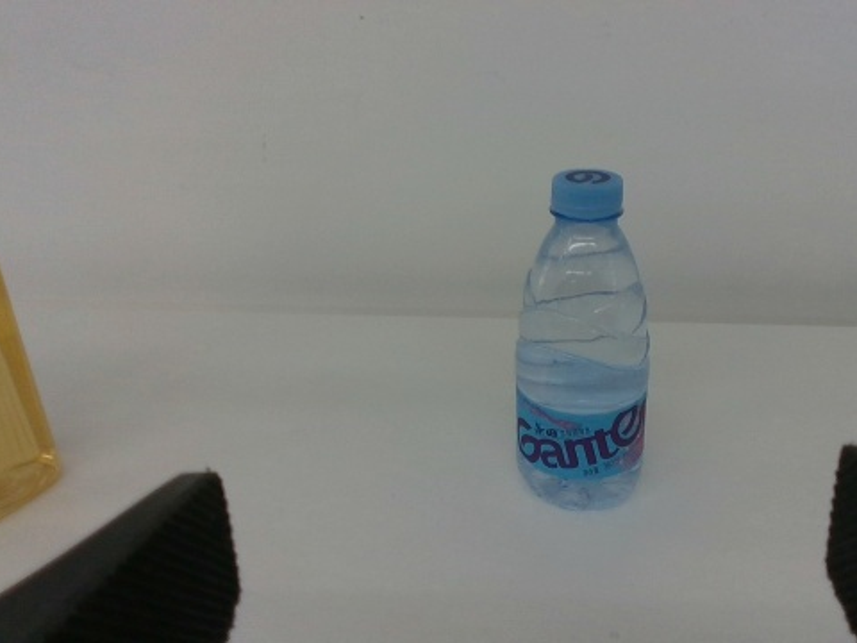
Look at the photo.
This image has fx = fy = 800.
Right or left: which way to slide the gripper toward the bottle at 584,340? Format: JSON
=> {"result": "right"}
fingertips to the bottle at 584,340, forward component along the tool axis only in mm? Format: JSON
=> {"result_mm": 224}
